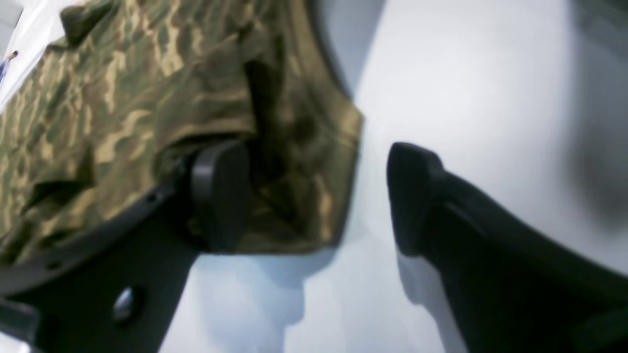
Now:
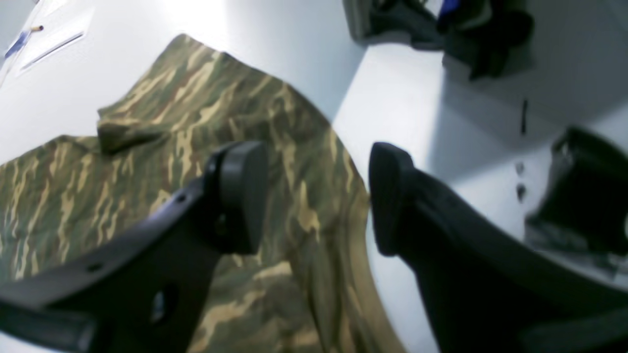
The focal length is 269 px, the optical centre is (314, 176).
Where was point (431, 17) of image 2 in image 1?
out of view
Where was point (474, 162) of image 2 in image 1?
out of view
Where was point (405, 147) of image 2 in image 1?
[499, 147]
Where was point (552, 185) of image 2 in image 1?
out of view
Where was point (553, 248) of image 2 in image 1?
out of view
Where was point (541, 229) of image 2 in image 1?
out of view
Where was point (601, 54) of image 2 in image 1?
out of view
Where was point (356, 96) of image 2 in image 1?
[381, 60]
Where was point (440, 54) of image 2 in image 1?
out of view
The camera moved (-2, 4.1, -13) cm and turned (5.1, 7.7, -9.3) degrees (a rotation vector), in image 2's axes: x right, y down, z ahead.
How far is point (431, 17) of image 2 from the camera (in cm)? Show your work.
In image 1: out of view, so can't triangulate
Depth ≈ 31.1 cm
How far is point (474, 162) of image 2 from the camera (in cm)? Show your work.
In image 1: out of view, so can't triangulate
Depth ≈ 25.1 cm
